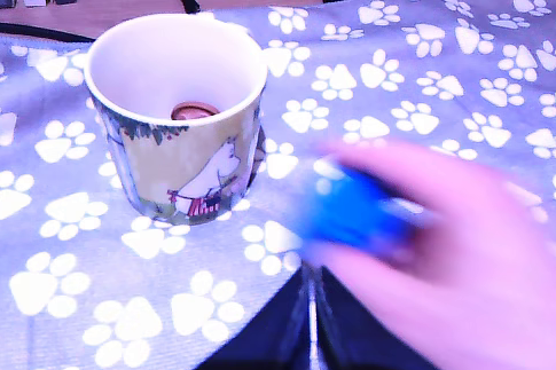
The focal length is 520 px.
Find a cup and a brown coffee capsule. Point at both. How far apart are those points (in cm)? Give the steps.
Cup: pixel (157, 68), depth ≈ 27.8 cm
Brown coffee capsule: pixel (188, 110), depth ≈ 29.5 cm
Gap in the image plane ≈ 2.5 cm
Depth gap = 29.5 − 27.8 = 1.7 cm
Total distance = √(gap in the image plane² + depth gap²) = √(2.5² + 1.7²) = 3.0 cm
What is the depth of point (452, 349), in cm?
24.0
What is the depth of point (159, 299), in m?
0.24
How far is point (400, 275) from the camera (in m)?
0.26
